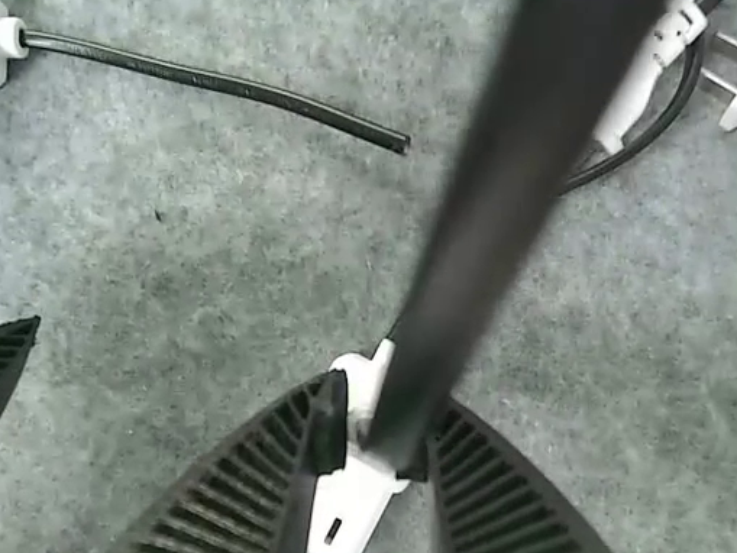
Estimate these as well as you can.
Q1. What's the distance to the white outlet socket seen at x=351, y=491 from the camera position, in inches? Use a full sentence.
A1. Measured from the camera, the white outlet socket seen at x=351, y=491 is 6.5 inches away.

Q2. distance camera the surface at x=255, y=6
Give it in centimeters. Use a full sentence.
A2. Seen from the camera, the surface at x=255, y=6 lies at a depth of 20.2 centimeters.

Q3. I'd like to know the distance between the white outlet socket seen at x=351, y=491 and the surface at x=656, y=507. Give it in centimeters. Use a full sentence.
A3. The distance from the white outlet socket seen at x=351, y=491 to the surface at x=656, y=507 is 7.9 centimeters.

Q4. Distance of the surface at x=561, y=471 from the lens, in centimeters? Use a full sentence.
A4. The distance between the lens and the surface at x=561, y=471 is 16.8 centimeters.

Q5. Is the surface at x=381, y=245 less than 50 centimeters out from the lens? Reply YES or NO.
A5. YES

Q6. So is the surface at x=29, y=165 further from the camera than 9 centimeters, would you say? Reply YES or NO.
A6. YES

